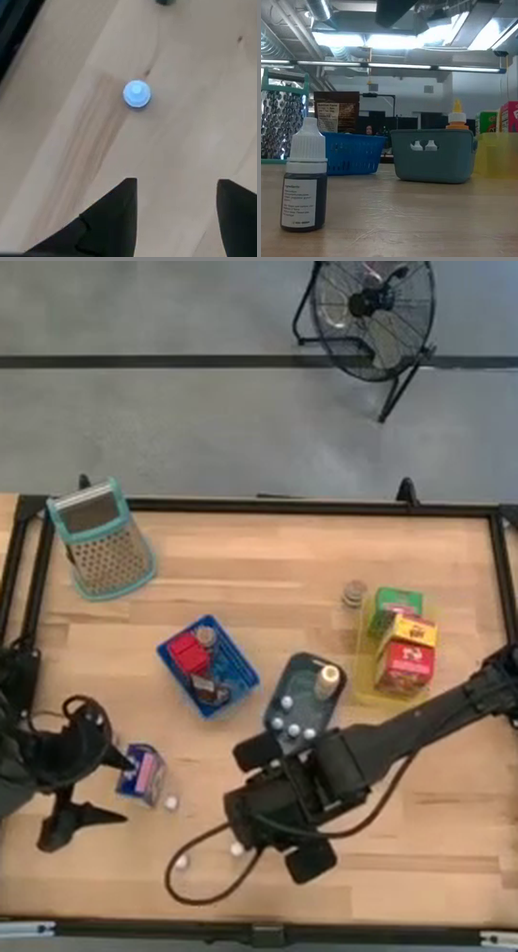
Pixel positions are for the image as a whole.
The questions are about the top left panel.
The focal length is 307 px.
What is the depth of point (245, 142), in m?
0.236
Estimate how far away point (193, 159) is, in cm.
23.5
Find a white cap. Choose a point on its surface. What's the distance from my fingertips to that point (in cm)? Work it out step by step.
Where the fingertips would meet: pixel (181, 193), depth ≈ 10.9 cm
White cap: pixel (137, 92), depth ≈ 19.3 cm
Forward = object depth − fingertip depth = 19.3 − 10.9 = 8.4 cm
Right of the fingertips ≈ -1.9 cm
Down from the fingertips ≈ -4.9 cm
Straight-line distance = √(forward² + right² + down²) = √(8.4² + (-1.9)² + (-4.9)²) = 9.9 cm
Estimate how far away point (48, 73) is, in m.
0.232
